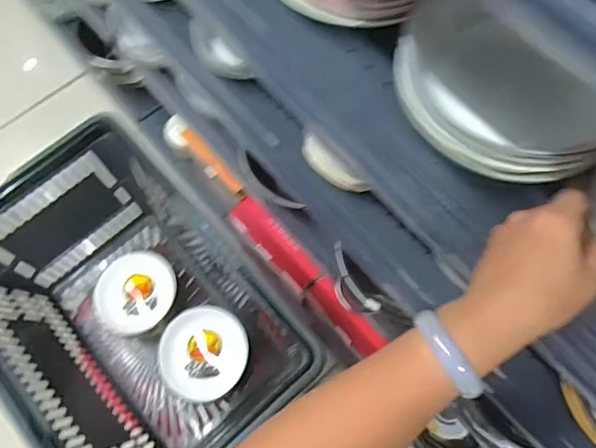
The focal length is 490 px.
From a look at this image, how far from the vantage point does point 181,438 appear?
785mm

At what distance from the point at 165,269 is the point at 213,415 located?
242 millimetres

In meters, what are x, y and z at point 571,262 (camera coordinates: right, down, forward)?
(0.166, 0.024, 0.298)

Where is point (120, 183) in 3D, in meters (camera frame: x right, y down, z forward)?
(-0.290, -0.066, 0.802)

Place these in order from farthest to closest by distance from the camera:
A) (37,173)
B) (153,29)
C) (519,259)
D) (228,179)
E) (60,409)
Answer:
(228,179), (153,29), (37,173), (60,409), (519,259)

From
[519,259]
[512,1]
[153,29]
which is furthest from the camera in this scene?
[153,29]

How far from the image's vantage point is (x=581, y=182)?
0.36 meters

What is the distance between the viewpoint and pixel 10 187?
0.67 meters

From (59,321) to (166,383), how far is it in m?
0.24

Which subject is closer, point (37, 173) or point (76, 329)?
point (37, 173)

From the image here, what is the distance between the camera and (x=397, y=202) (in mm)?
654

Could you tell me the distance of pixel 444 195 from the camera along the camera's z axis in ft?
2.05

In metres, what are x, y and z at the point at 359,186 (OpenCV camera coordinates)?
(0.083, -0.051, 0.663)

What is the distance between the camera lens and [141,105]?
1377mm

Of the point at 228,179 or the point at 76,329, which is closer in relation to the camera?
the point at 76,329

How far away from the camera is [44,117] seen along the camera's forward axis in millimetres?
1644

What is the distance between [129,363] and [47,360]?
0.13 meters

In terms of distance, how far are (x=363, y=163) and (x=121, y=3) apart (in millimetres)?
528

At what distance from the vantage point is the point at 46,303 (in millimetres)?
809

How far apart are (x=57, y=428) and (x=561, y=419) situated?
1.939 feet

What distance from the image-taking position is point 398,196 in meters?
0.65

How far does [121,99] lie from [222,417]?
3.074 feet

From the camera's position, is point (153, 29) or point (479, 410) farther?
point (153, 29)
